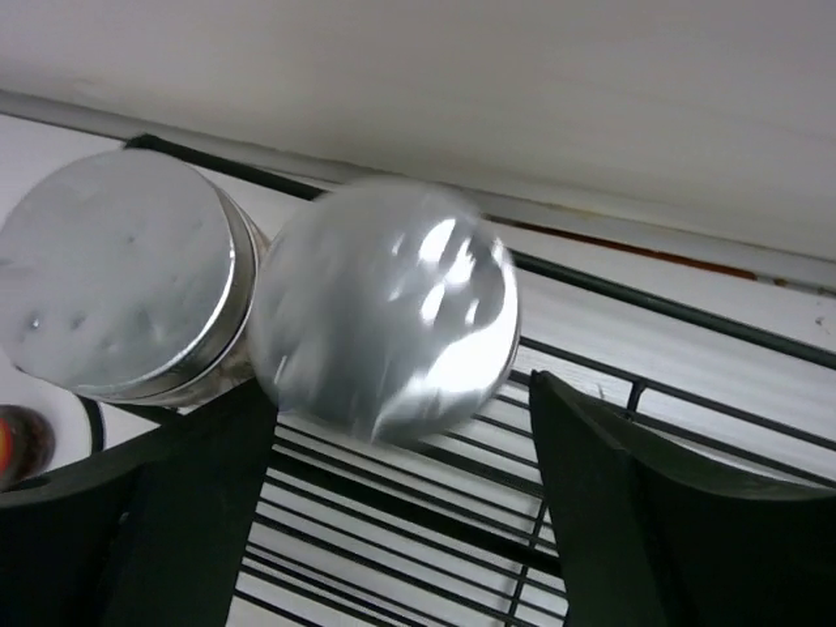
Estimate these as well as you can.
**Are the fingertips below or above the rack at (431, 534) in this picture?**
In the picture, the fingertips are above the rack at (431, 534).

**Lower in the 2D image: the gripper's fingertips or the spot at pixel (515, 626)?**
In the 2D image, the spot at pixel (515, 626) appears lower than the gripper's fingertips.

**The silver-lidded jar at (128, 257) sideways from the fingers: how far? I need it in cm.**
About 6.0 cm left.

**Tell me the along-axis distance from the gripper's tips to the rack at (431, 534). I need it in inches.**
The rack at (431, 534) is 1.4 in ahead.

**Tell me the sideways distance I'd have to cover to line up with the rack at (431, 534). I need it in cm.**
For the rack at (431, 534): 1.3 cm right.

